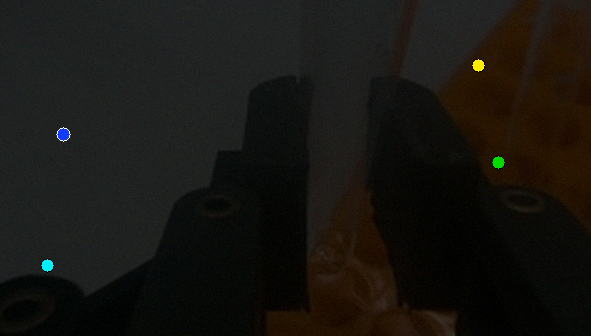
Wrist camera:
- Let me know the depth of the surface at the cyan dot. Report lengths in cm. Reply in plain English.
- Depth: 23.0 cm.
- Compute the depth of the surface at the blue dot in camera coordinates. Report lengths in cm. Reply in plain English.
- 27.1 cm, roughly.
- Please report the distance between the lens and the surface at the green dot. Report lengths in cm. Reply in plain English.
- Close to 17.4 cm.
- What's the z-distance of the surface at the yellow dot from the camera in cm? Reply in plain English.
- The depth is 19.7 cm.
